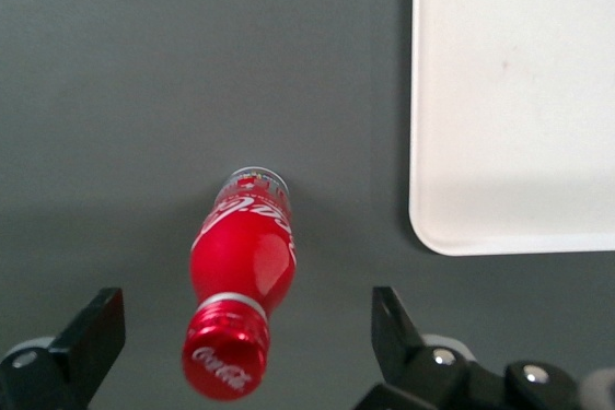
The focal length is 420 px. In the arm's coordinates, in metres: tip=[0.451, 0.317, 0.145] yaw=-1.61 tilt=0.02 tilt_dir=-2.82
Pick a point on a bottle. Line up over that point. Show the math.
Bottle: pixel (241, 284)
Going straight down, the gripper lands at: (243, 295)
Error right in the image ≈ -0.001 m
Error up in the image ≈ 0.001 m
Image right, in the arm's axes = (cos(yaw), sin(yaw)) = (cos(-1.61), sin(-1.61)) = (-0.039, -0.999)
Image up, in the arm's axes = (-sin(yaw), cos(yaw)) = (0.999, -0.039)
Move = error right * image right + error up * image up = -0.001 * (-0.039, -0.999) + 0.001 * (0.999, -0.039) = (0.001, 0.001) m
New position = tip + move = (0.451, 0.317) + (0.001, 0.001) = (0.452, 0.318) m
Length of the move = sqrt(0.001^2 + 0.001^2) = 0.001 m
Lined up to begin with (within 0.02 m)? 0.001 < 0.02, so yes
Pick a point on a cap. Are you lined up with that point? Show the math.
Cap: pixel (225, 359)
Going straight down, the gripper lands at: (243, 295)
Error right in the image ≈ -0.004 m
Error up in the image ≈ -0.008 m
Image right, in the arm's axes = (cos(yaw), sin(yaw)) = (cos(-1.61), sin(-1.61)) = (-0.039, -0.999)
Image up, in the arm's axes = (-sin(yaw), cos(yaw)) = (0.999, -0.039)
Move = error right * image right + error up * image up = -0.004 * (-0.039, -0.999) + (-0.008) * (0.999, -0.039) = (-0.008, 0.004) m
New position = tip + move = (0.451, 0.317) + (-0.008, 0.004) = (0.443, 0.321) m
Length of the move = sqrt((-0.008)^2 + 0.004^2) = 0.009 m
Lined up (within 0.02 m)? 0.009 < 0.02, so yes
